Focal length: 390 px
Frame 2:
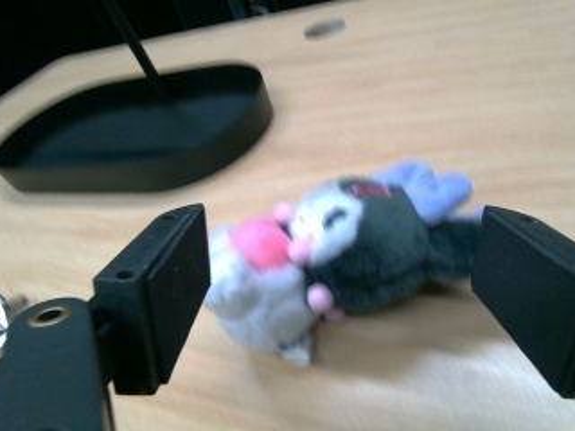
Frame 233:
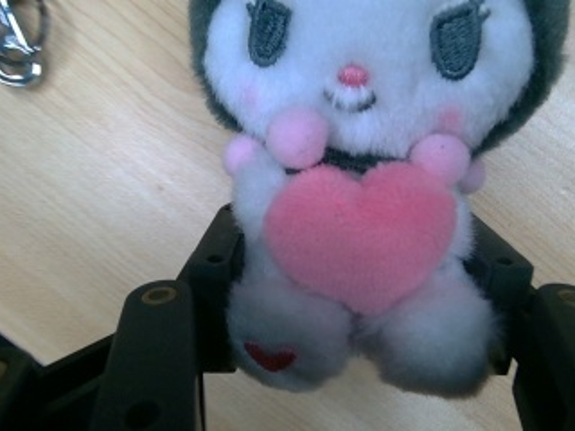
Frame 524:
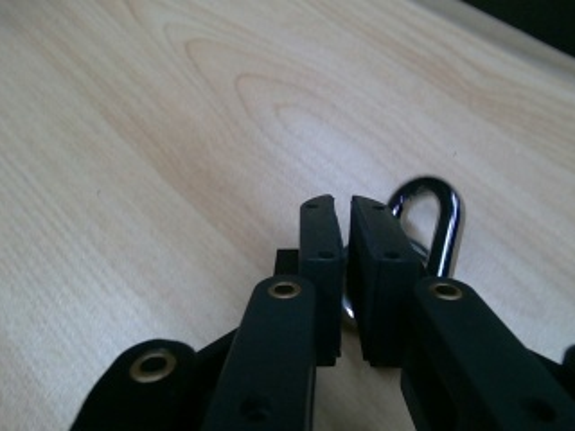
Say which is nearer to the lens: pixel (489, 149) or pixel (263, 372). pixel (263, 372)
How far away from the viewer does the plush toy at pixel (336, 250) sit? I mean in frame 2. about 144 mm
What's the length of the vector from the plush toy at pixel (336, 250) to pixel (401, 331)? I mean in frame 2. about 53 mm
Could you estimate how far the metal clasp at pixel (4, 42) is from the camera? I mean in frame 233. about 158 mm
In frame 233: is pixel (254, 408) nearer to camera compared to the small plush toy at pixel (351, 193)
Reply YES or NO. NO
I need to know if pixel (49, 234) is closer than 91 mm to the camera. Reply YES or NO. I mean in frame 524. NO
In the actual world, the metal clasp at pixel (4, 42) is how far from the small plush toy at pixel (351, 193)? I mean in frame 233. about 164 mm
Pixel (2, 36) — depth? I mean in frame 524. about 167 mm
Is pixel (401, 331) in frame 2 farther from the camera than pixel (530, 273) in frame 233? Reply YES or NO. YES
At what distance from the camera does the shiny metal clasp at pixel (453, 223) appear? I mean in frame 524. about 113 mm
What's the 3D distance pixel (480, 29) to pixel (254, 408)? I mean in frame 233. about 155 mm
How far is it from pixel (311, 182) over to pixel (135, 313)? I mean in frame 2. about 196 mm
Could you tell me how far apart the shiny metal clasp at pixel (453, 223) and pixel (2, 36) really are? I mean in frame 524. about 192 mm
